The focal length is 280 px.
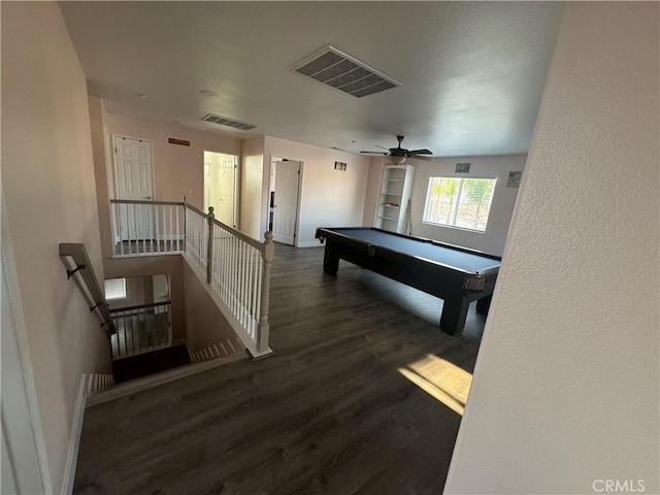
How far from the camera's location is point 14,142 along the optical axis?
978 mm

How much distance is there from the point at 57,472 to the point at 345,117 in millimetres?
3998

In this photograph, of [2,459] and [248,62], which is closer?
[2,459]

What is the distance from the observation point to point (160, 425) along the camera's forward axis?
163 cm

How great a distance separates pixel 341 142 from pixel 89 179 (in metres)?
4.24

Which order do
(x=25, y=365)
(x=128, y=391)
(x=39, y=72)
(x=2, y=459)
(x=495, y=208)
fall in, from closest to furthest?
(x=2, y=459) → (x=25, y=365) → (x=39, y=72) → (x=128, y=391) → (x=495, y=208)

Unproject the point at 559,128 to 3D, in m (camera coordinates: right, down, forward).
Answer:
(0.52, -0.27, 0.62)

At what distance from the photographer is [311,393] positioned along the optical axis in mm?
1981

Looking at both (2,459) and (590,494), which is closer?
(590,494)

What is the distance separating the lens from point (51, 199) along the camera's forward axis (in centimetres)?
142

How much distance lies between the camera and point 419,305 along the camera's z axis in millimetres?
3811

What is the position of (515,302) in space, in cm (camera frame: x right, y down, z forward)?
(47, 14, 71)

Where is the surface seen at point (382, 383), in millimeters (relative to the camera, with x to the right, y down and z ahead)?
(409, 1066, 2170)

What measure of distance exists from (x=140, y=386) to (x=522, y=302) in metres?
2.29

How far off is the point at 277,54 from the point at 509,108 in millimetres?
2419

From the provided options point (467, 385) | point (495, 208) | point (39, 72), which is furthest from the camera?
point (495, 208)

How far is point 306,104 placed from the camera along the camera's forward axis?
133 inches

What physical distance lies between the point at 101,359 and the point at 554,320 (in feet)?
13.2

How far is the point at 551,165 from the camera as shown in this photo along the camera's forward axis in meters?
0.64

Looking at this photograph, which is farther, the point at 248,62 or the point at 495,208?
the point at 495,208

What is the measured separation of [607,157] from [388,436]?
70.3 inches

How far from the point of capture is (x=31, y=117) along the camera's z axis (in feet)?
3.86

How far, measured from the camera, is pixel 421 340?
2859mm
